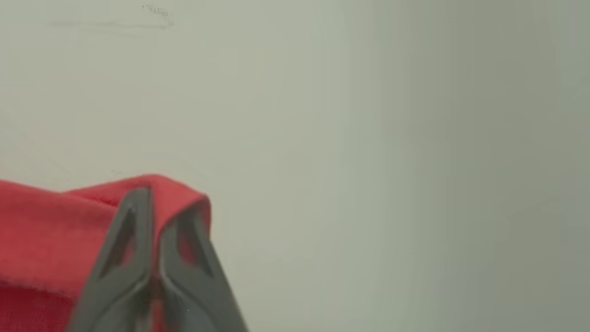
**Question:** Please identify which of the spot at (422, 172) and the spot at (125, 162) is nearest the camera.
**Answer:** The spot at (125, 162) sits closer.

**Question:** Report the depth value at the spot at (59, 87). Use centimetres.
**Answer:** Depth: 35.8 centimetres.

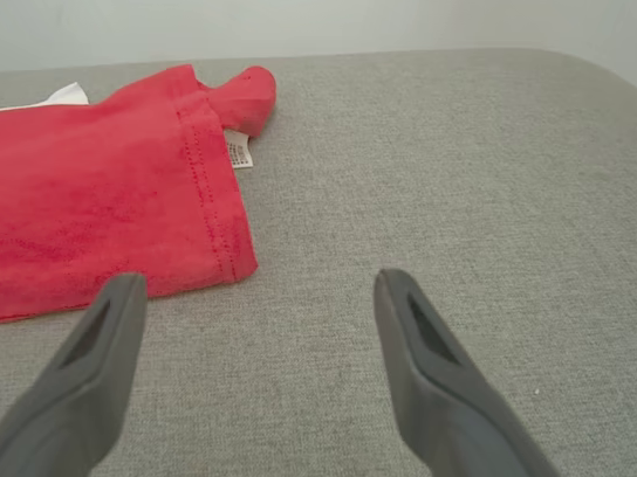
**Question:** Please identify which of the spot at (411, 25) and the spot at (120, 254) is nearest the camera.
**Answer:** The spot at (120, 254) sits closer.

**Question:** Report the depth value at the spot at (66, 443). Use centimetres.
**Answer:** Depth: 7.2 centimetres.

